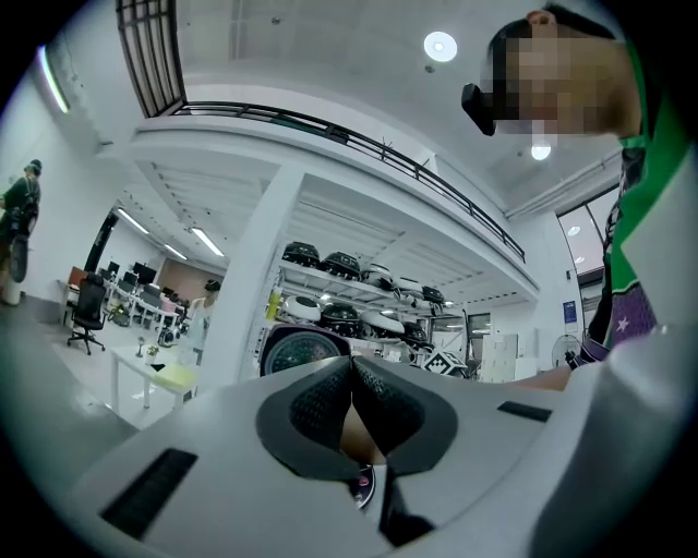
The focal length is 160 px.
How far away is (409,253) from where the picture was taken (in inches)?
106.53

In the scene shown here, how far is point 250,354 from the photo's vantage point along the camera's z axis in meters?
0.92

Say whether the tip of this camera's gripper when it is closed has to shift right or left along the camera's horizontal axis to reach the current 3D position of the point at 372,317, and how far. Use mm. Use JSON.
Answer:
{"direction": "right", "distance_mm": 184}

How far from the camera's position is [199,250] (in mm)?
4216

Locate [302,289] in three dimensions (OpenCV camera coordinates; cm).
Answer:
(-49.6, 12.5, 172.0)

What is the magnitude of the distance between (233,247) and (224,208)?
69.38 inches

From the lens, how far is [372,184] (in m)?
1.45

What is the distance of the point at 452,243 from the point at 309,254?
5.577ft

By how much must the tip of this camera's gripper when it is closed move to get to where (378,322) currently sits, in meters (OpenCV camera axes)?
(0.228, 0.299, 1.158)

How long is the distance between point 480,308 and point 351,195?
5.22 m

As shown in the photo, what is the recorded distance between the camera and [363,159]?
1.39 m

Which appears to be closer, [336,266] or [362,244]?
[336,266]

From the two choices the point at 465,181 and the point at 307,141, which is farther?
the point at 465,181

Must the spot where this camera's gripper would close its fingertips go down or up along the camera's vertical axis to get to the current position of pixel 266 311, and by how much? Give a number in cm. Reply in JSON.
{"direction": "down", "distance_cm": 17.6}

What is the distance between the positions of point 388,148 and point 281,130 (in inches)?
63.55

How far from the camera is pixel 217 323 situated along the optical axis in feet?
2.58

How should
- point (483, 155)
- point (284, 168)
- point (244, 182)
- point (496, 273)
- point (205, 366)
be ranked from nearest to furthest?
point (205, 366), point (284, 168), point (244, 182), point (496, 273), point (483, 155)

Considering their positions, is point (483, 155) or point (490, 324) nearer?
point (483, 155)

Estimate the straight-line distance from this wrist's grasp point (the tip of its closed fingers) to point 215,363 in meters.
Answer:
1.08

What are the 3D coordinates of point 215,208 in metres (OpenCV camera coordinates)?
(-2.322, -1.202, 2.279)

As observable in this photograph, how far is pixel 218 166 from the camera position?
1.22 m

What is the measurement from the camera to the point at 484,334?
4.00m

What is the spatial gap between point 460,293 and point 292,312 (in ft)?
14.20

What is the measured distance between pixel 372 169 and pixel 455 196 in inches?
78.32

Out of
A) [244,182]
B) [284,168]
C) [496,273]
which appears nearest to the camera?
[284,168]

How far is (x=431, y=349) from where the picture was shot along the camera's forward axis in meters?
1.30

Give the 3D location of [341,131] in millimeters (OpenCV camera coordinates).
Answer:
(-103, -2110, 1908)
